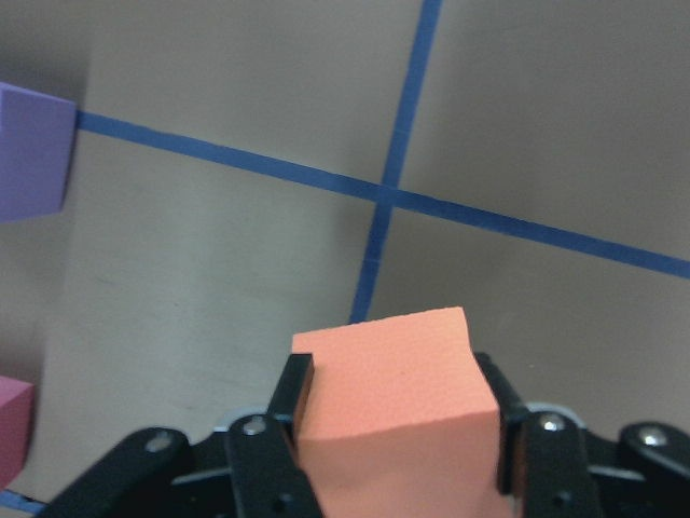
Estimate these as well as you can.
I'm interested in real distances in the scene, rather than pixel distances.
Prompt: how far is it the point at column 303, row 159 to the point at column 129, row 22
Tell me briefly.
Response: ~0.116 m

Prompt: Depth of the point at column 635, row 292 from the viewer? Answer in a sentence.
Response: The camera is 0.289 m from the point at column 635, row 292.

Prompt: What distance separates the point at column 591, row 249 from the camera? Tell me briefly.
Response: Roughly 0.285 m from the viewpoint.

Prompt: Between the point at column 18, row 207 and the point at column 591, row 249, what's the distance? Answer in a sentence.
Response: I'd say 0.302 m.

